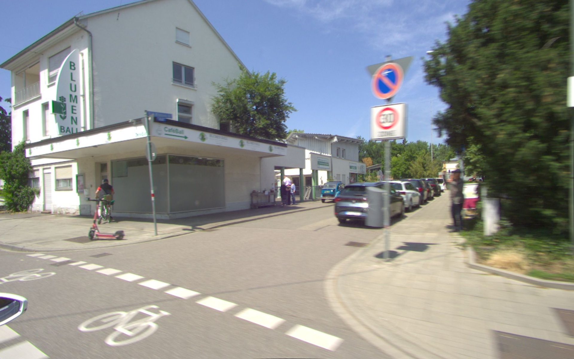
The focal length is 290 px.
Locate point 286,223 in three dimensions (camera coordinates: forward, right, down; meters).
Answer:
(11.14, -0.04, 1.40)

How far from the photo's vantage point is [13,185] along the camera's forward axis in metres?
20.1

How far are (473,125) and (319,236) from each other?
4.68 metres

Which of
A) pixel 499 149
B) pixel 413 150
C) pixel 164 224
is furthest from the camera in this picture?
pixel 413 150

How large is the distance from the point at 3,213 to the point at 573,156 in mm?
28285

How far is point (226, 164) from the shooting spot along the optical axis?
1561 centimetres

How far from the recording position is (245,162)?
1694 cm

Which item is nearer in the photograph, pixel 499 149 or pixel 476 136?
pixel 499 149

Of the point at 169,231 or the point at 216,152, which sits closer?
the point at 169,231

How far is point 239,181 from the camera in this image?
649 inches

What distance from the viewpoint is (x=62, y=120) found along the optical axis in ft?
49.2

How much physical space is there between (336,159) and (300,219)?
72.6 ft

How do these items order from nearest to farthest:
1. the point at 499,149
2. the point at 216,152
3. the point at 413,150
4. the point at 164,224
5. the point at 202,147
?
1. the point at 499,149
2. the point at 164,224
3. the point at 202,147
4. the point at 216,152
5. the point at 413,150

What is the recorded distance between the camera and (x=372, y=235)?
8363mm

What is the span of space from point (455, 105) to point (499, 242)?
2.78 metres

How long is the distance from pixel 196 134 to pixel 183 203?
352cm

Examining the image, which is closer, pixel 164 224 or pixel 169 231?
pixel 169 231

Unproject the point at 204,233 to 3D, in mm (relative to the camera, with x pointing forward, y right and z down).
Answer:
(9546, -2709, 1506)

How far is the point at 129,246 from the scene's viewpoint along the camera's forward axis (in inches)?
308

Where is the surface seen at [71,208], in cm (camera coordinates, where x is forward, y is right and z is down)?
(1685, -1240, 133)

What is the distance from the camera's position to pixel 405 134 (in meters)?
5.11

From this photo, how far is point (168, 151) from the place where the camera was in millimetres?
12565

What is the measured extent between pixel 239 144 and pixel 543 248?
1084cm
